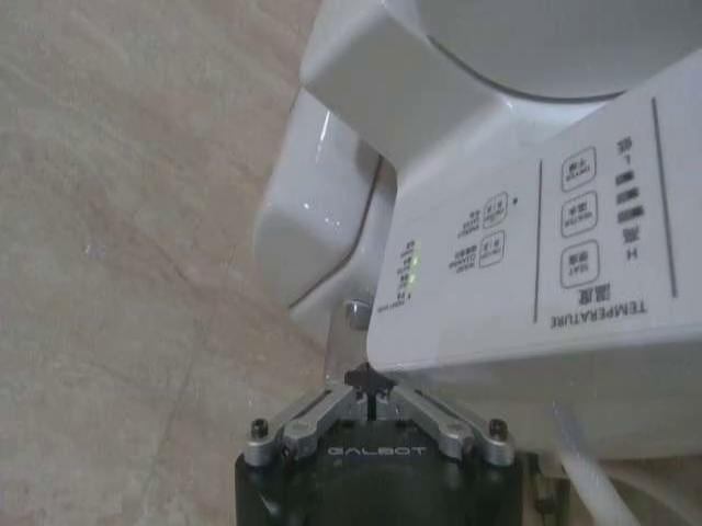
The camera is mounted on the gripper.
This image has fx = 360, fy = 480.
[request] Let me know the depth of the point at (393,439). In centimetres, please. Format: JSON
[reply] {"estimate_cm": 12.1}
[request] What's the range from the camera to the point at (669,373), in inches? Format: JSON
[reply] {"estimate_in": 3.9}
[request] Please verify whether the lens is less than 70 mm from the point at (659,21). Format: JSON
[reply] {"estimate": false}
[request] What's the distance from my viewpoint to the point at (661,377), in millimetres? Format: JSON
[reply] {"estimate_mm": 101}
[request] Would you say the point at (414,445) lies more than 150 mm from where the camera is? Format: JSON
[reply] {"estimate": false}
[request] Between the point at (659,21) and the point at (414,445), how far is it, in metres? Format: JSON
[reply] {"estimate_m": 0.146}
